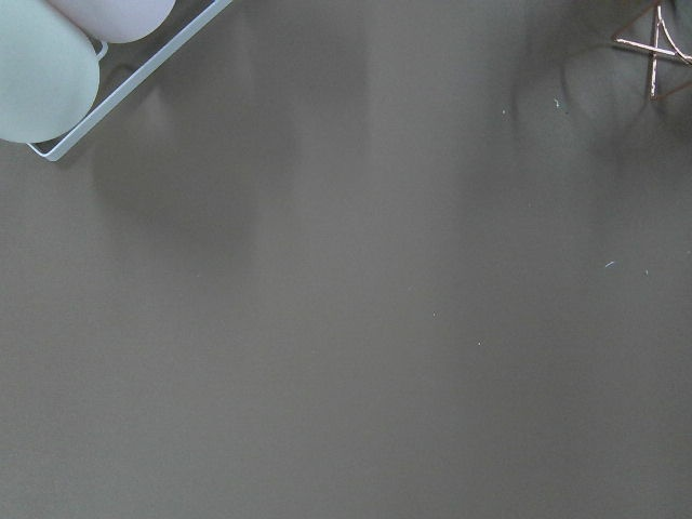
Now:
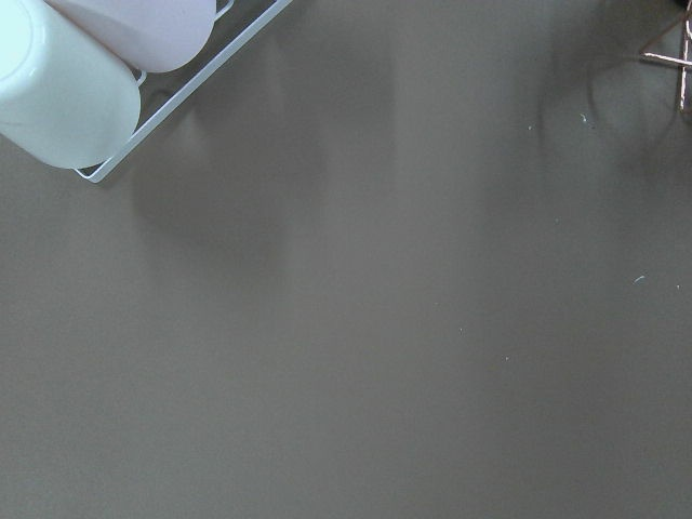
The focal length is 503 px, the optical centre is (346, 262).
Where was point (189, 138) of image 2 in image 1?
[154, 116]
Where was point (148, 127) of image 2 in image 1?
[110, 103]
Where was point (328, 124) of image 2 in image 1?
[299, 104]
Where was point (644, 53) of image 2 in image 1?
[617, 39]
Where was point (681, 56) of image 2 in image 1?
[652, 43]
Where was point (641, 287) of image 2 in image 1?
[611, 272]
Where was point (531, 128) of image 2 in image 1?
[505, 112]
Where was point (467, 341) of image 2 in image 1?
[440, 326]
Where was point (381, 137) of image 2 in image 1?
[354, 119]
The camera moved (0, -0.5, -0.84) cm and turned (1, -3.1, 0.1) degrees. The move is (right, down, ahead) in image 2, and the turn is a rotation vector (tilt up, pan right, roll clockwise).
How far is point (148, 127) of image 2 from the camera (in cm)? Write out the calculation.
Same point in image 1: (110, 103)
Lens distortion: small
Without the rotation = (110, 103) rotated by (-1, 3.1, -0.1) degrees = (143, 117)
Disparity in y = 117 - 127 = -10 px
Pixels from centre = 117 - 262 = -145 px
Depth = (focal length * move down - pixels from centre * move ahead) / disparity = (503 * (-0.5) - (-145) * (-0.84)) / (-10) = (-251.5 - 121.8) / (-10) = -373.3 / (-10) = 37.3 cm
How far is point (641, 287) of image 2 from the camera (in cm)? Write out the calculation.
Same point in image 1: (611, 272)
Lens distortion: small
Without the rotation = (611, 272) rotated by (-1, 3.1, -0.1) degrees = (647, 281)
Disparity in x = 647 - 641 = 6 px, too small to triangulate
Estimated depth ~ 40.1 cm
